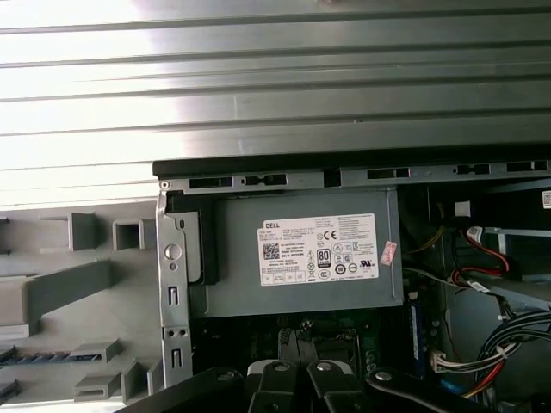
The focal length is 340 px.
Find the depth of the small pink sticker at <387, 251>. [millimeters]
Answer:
223mm
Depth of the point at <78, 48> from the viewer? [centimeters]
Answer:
38.1cm
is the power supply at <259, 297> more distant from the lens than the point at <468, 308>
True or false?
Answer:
false
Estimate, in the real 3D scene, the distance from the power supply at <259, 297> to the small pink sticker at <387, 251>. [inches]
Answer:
3.5in
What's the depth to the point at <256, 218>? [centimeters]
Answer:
22.2cm
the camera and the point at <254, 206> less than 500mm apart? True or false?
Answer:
true
